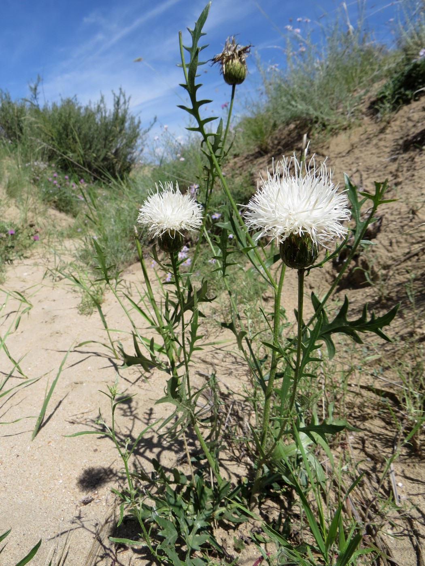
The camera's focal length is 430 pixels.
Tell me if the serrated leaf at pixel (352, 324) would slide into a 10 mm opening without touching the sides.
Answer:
No
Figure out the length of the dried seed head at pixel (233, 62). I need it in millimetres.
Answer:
29
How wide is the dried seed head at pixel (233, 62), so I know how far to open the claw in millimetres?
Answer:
20
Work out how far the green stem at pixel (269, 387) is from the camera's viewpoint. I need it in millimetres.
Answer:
219
